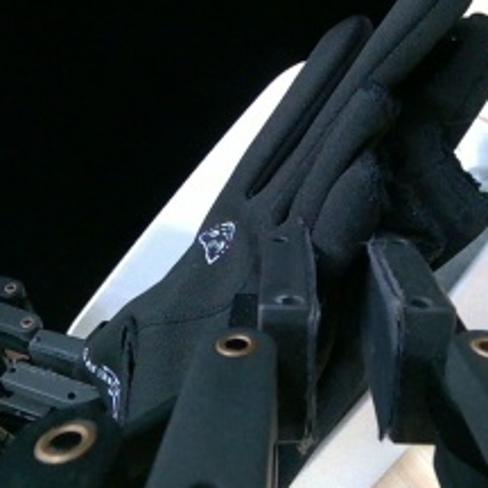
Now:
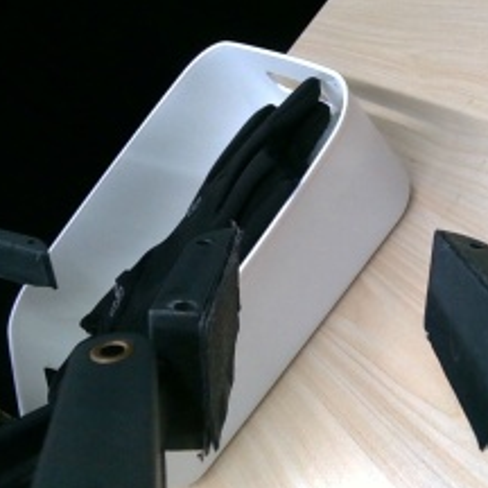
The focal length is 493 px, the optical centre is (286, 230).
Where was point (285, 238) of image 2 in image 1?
hidden
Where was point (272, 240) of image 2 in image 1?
hidden
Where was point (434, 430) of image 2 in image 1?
out of view
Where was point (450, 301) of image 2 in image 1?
on the gripper
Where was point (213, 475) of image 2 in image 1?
out of view
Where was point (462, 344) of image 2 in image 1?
on the gripper
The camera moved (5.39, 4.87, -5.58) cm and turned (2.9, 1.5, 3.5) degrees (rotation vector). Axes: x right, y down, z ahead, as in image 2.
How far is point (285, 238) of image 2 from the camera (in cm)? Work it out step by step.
In image 1: hidden, so can't triangulate
Estimated depth ≈ 24.8 cm
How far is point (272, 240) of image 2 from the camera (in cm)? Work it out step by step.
In image 1: hidden, so can't triangulate
Estimated depth ≈ 24.2 cm
